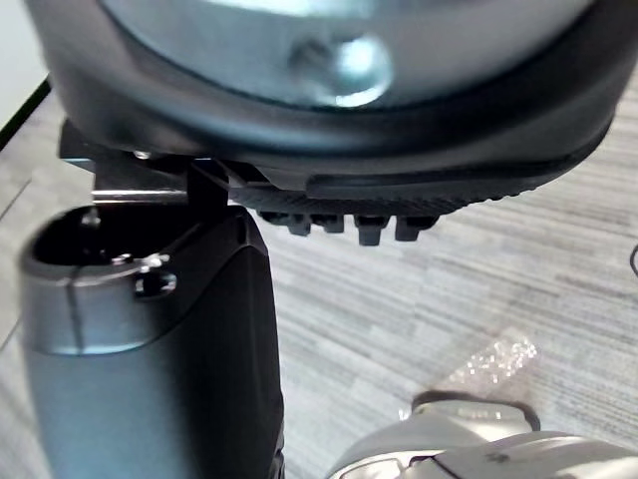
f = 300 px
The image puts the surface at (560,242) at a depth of 0.63 m.
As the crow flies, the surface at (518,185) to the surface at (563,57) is 0.03 m.
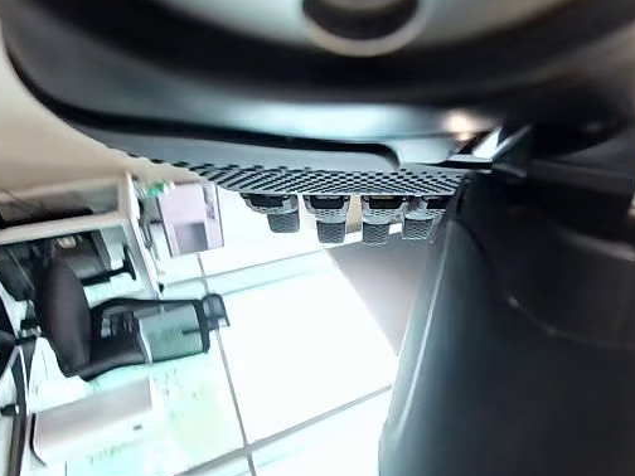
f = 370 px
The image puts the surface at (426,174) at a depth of 0.08 m.
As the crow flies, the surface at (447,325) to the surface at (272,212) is 0.08 m.
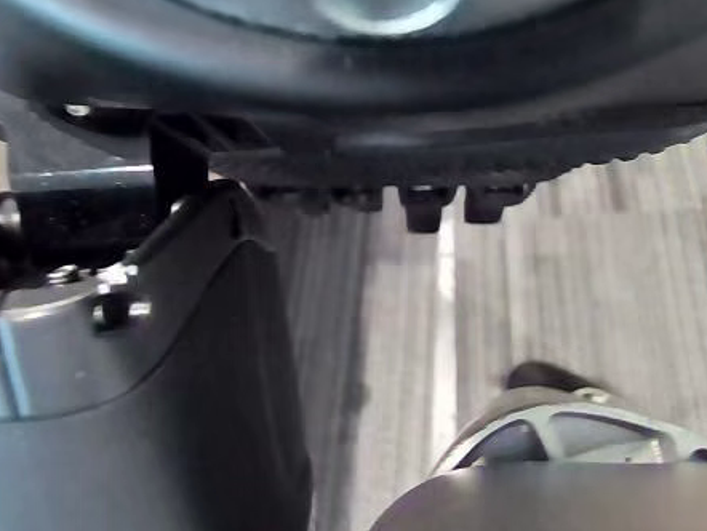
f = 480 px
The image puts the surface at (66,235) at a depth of 0.05 m.
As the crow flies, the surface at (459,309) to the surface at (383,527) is 0.50 m.
